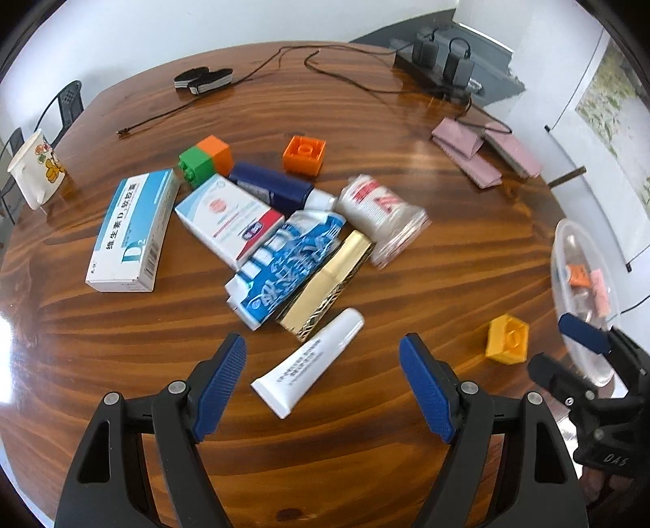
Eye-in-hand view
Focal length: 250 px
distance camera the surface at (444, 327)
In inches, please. Approx. 6.6 inches.
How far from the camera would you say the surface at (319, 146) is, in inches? Approx. 8.2 inches.
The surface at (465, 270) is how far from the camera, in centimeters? Approx. 19.1 centimeters.
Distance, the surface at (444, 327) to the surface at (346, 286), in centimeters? Approx. 8.2 centimeters.
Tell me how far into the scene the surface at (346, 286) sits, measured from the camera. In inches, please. Approx. 6.9 inches.
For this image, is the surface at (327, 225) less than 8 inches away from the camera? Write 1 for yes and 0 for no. 1
